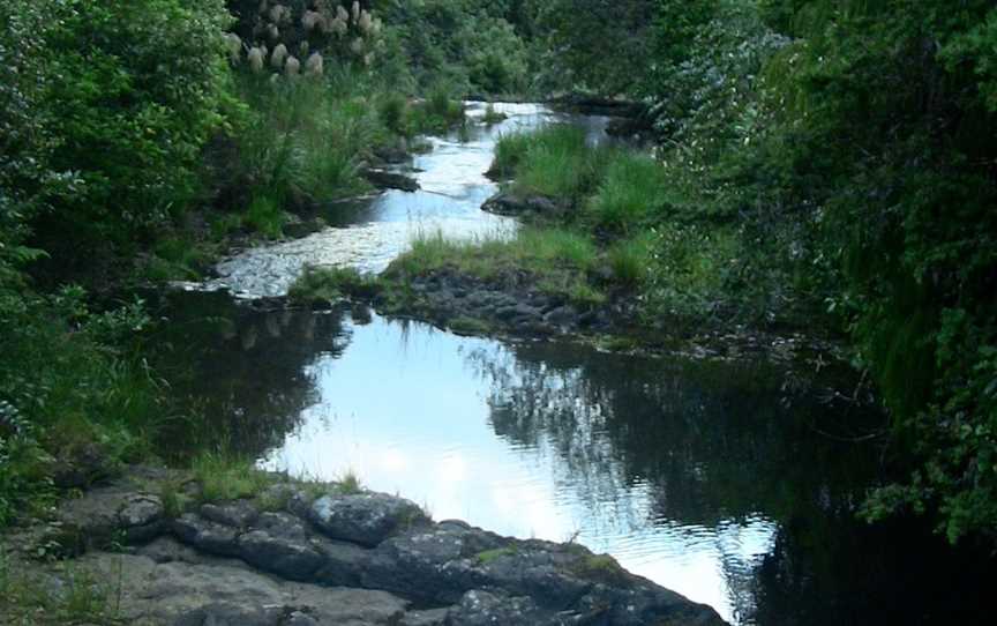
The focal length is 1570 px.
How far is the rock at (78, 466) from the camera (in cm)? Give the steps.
Opposite edges: (54, 468), (110, 468)
Actual size ≈ 36.9 cm
Size in the image = 110 - 54 = 56 px
Depth = focal length · actual size / size in the image = 1570 · 36.9 / 56 = 1034.5 cm
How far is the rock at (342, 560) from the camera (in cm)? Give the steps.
Opposite edges: (320, 551), (369, 551)
Actual size ≈ 29.8 cm
Size in the image = 369 - 320 = 49 px
Depth = focal length · actual size / size in the image = 1570 · 29.8 / 49 = 954.8 cm
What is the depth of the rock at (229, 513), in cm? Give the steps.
Opposite edges: (203, 517), (258, 510)
Actual size ≈ 34.6 cm
Size in the image = √((258 - 203)² + (517 - 510)²) = 55 px
Depth = focal length · actual size / size in the image = 1570 · 34.6 / 55 = 987.7 cm
